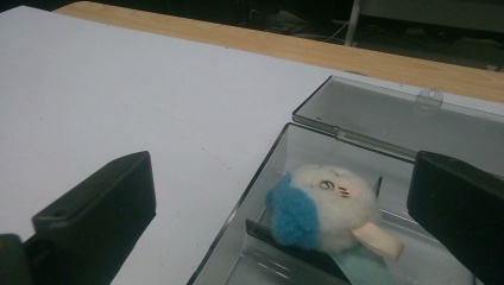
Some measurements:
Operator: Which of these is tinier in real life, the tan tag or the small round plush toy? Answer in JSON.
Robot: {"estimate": "tan tag"}
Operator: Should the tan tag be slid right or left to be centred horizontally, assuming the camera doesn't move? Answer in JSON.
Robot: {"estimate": "left"}
